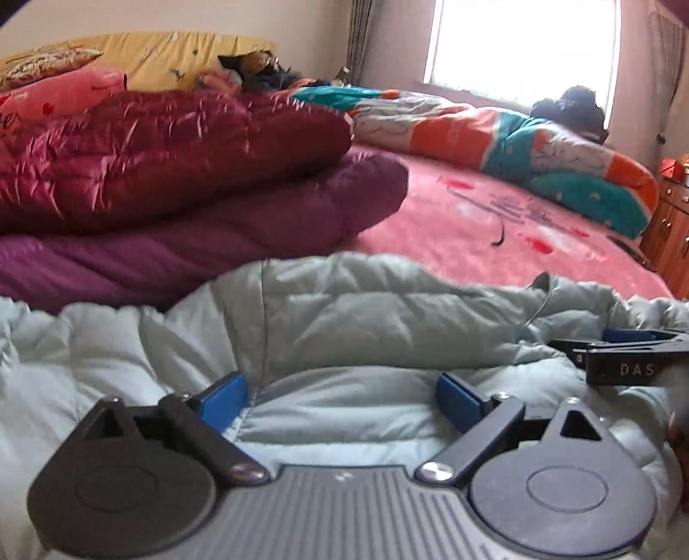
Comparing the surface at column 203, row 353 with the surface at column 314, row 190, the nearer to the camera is the surface at column 203, row 353.
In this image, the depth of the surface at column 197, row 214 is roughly 21 centimetres.
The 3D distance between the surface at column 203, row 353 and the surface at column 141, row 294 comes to 6 centimetres.
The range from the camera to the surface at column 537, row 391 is 13 centimetres.
